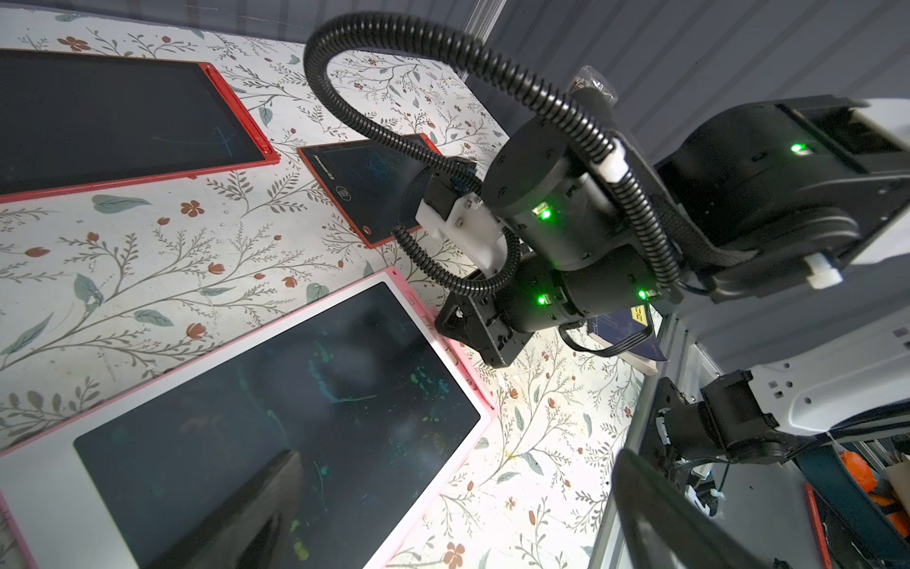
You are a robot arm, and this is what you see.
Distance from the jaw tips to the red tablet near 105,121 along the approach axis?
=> 9.5 in
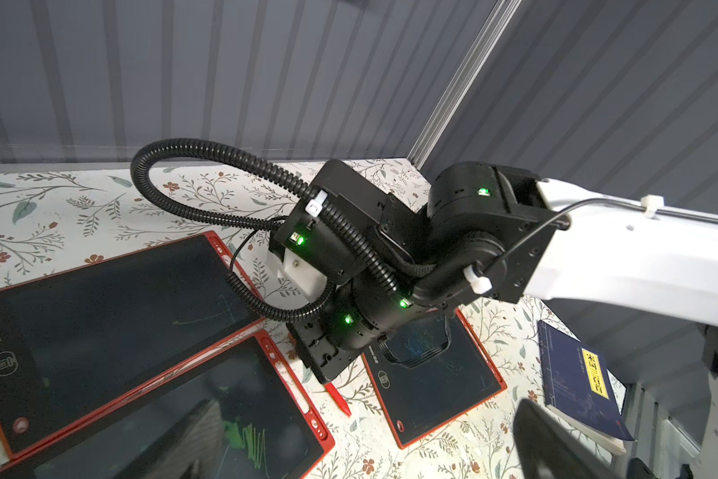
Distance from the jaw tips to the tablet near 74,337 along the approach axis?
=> 5.7 in
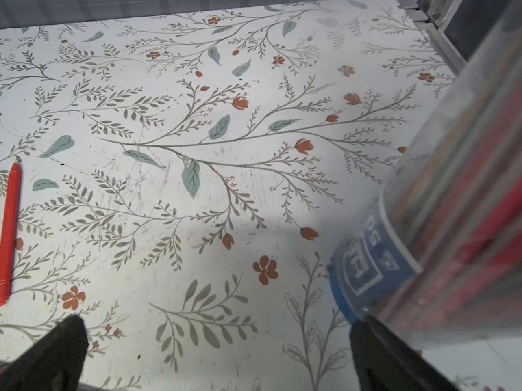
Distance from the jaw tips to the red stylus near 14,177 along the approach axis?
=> 5.5 in
